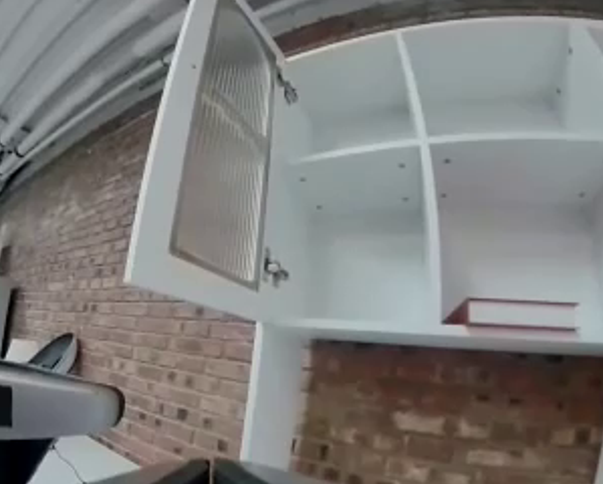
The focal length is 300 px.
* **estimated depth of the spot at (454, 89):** 777 mm
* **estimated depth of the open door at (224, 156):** 454 mm
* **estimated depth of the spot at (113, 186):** 1387 mm
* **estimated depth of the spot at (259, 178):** 547 mm
